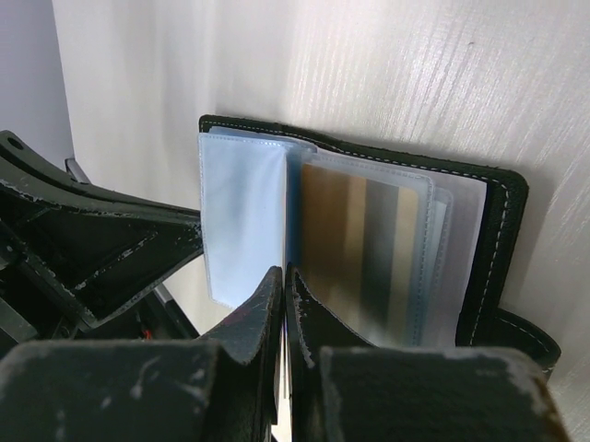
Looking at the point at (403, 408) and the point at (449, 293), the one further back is the point at (449, 293).
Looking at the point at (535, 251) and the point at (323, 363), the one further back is the point at (535, 251).
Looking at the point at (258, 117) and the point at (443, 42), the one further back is the point at (258, 117).
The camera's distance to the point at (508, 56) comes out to 9 cm.
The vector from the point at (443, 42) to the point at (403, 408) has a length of 10 cm.
